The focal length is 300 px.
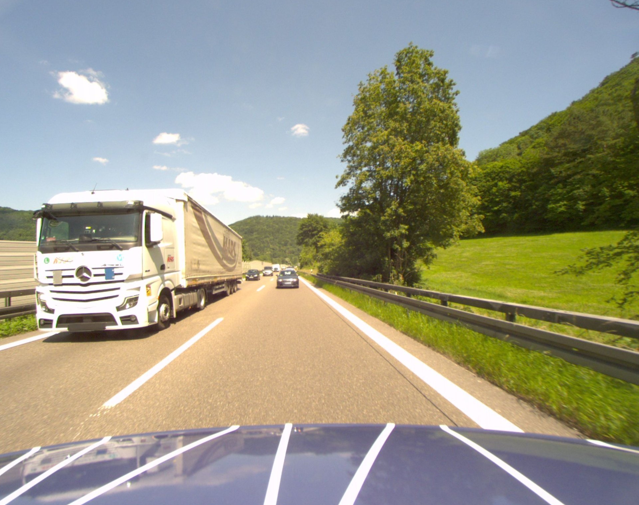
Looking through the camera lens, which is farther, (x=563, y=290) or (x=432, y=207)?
(x=563, y=290)

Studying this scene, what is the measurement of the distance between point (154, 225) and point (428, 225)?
15.7 metres

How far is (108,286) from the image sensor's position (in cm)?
610

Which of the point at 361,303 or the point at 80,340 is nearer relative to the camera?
the point at 80,340

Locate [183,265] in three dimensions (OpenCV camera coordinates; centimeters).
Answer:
(-430, 41, 906)

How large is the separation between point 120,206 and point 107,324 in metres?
2.68

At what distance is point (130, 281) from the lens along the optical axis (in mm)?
6205

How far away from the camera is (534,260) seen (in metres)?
49.9

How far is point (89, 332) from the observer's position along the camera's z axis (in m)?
5.99

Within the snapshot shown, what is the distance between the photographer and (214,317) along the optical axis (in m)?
10.1

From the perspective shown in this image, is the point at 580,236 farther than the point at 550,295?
Yes

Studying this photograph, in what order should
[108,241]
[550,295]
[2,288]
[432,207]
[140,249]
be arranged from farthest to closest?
[550,295] → [432,207] → [2,288] → [108,241] → [140,249]

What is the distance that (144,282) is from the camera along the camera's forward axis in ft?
21.4

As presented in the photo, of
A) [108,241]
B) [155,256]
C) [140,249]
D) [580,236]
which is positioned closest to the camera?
[140,249]

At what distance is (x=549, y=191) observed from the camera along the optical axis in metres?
84.8

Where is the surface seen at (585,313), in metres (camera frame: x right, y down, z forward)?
(17.58, 4.17, 21.96)

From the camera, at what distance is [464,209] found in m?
18.7

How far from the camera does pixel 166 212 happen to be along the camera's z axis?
26.3ft

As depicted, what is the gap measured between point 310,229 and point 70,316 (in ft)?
246

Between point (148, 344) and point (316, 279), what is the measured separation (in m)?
26.2

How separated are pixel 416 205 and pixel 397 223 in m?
1.78

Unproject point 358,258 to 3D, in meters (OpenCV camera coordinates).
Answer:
(2.54, 0.50, 21.32)

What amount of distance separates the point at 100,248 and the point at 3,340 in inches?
144
